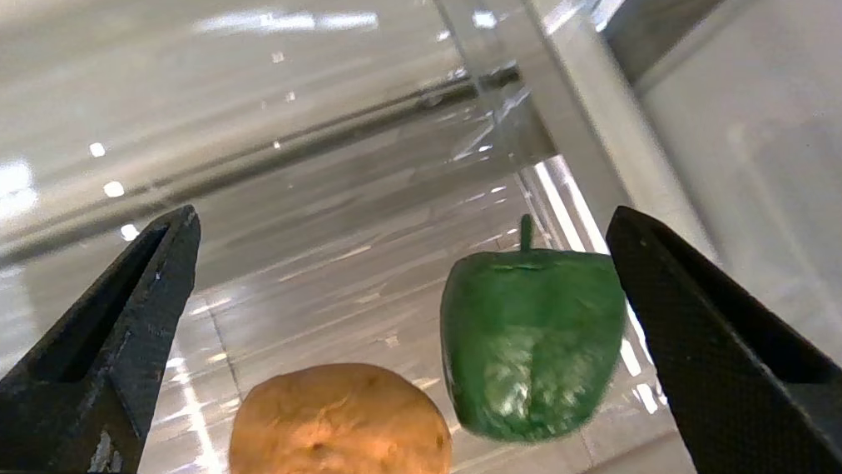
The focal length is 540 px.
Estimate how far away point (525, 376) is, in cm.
20.3
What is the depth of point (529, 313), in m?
0.20
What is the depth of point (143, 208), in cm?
32.4
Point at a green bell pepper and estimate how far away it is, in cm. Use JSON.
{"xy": [530, 344], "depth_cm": 20.2}
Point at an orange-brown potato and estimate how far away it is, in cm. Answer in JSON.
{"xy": [339, 440], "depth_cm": 19.9}
